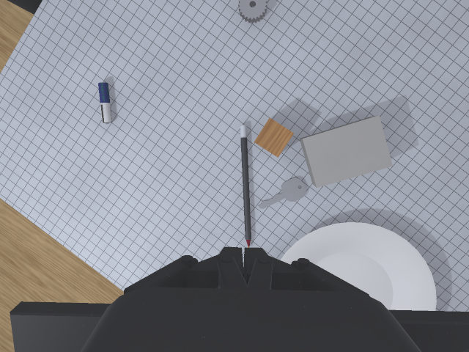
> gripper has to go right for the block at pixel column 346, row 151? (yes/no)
yes
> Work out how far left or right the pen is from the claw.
1.2 centimeters right
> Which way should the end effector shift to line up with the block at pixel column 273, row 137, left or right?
right
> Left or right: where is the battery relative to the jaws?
left
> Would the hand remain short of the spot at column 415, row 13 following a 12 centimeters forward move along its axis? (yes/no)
yes
